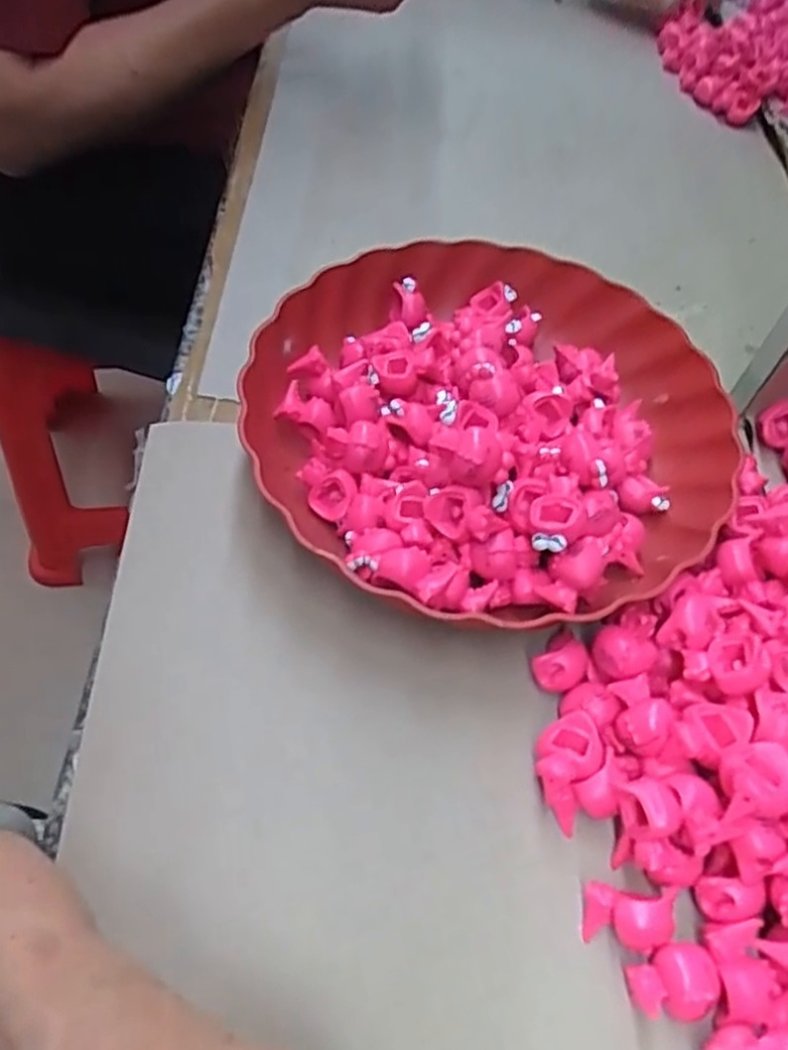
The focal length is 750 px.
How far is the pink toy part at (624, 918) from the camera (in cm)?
28.1
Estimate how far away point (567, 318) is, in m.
0.359
